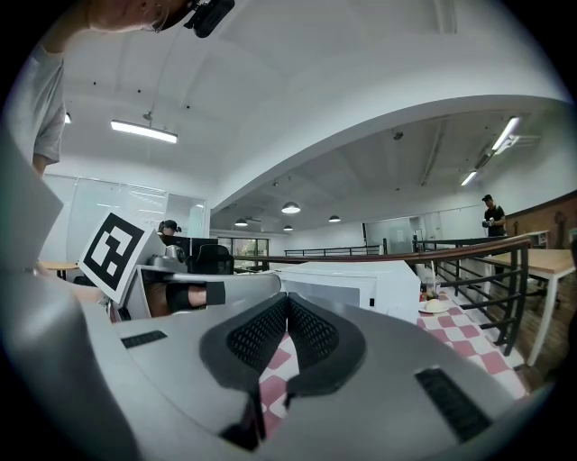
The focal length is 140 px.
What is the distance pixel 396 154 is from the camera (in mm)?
3092

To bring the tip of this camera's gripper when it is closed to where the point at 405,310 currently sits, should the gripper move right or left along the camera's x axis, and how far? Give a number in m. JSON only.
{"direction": "right", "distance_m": 0.267}

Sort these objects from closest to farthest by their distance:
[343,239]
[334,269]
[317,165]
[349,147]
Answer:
[334,269], [349,147], [317,165], [343,239]

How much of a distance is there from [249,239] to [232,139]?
183.94 inches

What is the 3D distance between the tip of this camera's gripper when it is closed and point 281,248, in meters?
7.492

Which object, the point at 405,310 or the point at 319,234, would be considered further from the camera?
the point at 319,234

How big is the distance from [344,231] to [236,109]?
604.6 centimetres

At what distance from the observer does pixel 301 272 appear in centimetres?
43.1

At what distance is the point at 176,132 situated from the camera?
83.87 inches

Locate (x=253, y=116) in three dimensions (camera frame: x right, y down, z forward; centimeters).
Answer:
(-72.6, -226.6, 224.4)

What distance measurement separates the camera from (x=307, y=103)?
141.9 cm

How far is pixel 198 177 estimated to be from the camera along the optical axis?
292.8 cm

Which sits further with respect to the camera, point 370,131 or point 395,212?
point 395,212

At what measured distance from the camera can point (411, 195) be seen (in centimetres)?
447.0

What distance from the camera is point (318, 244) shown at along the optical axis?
271.33 inches

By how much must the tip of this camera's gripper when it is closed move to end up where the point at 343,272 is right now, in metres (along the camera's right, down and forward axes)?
(0.159, 0.072, 0.259)

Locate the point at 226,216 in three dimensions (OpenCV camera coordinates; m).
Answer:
(-2.853, -0.551, 5.826)

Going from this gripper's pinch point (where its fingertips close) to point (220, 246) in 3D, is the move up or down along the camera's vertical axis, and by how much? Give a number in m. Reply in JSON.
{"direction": "down", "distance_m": 0.127}

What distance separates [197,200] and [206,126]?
1.718 m

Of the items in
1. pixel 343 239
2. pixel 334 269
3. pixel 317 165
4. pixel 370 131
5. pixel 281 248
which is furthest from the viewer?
pixel 281 248

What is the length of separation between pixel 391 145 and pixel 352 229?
12.871 feet

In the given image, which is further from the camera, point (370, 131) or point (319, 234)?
point (319, 234)

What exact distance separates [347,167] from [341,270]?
4.556 m

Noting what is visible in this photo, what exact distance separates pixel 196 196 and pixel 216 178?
0.746m

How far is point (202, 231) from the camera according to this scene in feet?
9.604

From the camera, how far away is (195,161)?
2833 millimetres

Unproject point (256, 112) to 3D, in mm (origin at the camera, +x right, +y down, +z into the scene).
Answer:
(-658, -2292, 2175)
